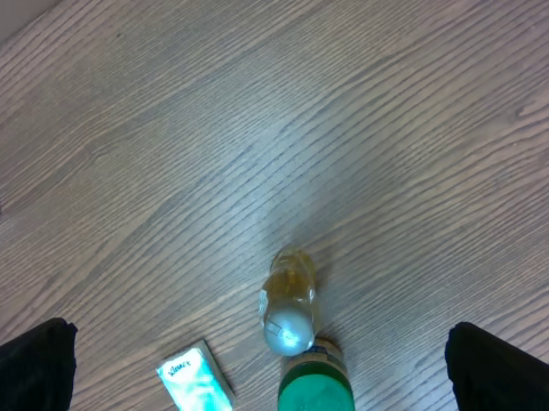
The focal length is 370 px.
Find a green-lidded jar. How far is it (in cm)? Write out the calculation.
Location: (315, 389)
Opposite edges: (283, 374), (347, 374)
Apparent size = 347 - 283 = 64 px
Actual size ≈ 5.6 cm
Depth = focal length * actual size / apparent size = 370 * 5.6 / 64 = 32.4 cm
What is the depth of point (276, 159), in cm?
39.1
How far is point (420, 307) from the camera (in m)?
0.382
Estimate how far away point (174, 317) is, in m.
0.404
